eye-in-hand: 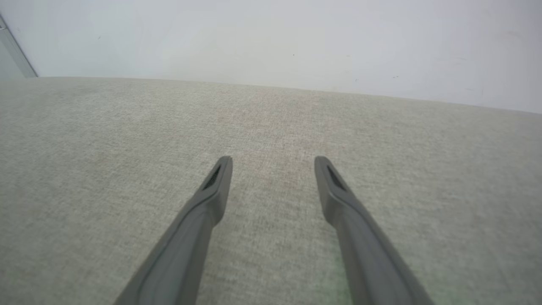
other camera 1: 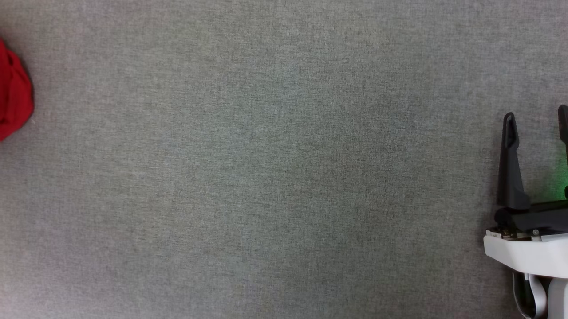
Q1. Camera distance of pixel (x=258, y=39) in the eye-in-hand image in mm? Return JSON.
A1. {"result_mm": 420}

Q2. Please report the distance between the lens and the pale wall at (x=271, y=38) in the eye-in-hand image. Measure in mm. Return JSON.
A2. {"result_mm": 413}

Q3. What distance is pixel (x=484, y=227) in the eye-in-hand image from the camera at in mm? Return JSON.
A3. {"result_mm": 101}

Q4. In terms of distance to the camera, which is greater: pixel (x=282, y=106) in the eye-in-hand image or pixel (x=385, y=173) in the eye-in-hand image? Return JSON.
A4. {"result": "pixel (x=282, y=106) in the eye-in-hand image"}

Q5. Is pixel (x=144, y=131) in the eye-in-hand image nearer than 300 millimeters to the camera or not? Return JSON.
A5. {"result": true}

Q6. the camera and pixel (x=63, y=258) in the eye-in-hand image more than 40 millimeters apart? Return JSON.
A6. {"result": true}

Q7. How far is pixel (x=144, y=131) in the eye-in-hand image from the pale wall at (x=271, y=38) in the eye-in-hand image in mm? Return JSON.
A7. {"result_mm": 335}

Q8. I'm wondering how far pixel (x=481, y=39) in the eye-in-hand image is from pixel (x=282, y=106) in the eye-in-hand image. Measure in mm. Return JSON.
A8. {"result_mm": 390}

